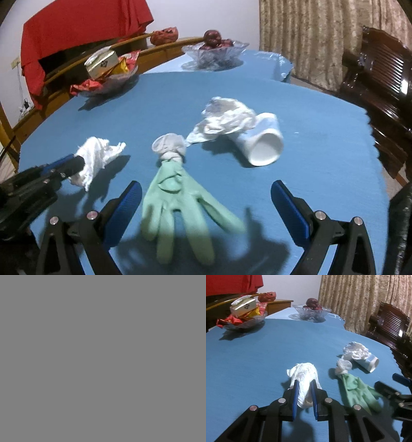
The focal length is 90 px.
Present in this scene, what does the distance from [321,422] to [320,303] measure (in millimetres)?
2606

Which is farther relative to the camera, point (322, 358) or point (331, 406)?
point (322, 358)

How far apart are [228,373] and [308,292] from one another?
2286 mm

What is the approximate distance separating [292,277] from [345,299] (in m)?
1.26

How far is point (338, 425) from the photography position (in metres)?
0.05

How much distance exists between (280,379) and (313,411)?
0.321ft

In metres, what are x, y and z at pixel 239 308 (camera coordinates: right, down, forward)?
(-0.300, -0.221, 0.281)

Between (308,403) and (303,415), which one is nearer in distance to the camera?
(308,403)

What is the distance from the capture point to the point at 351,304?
1722mm

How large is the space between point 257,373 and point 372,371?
13.29 inches

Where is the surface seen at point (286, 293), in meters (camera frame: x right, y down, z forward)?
(-0.422, -1.231, 1.442)

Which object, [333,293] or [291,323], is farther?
[333,293]

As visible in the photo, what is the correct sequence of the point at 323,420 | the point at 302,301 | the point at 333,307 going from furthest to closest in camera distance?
the point at 333,307, the point at 302,301, the point at 323,420

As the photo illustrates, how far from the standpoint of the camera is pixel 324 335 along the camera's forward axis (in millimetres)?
405

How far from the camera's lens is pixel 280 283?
48.28 inches

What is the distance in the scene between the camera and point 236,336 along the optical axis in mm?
336

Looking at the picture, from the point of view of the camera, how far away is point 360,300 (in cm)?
153.8

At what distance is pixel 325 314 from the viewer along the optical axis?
1.845 feet

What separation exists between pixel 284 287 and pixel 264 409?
75.03 inches

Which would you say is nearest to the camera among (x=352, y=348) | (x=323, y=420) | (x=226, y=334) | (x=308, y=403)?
(x=323, y=420)

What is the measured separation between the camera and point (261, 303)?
44.5cm

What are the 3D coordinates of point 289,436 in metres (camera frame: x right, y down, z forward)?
(-0.030, 0.125, 0.110)

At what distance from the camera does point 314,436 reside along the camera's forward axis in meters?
0.12
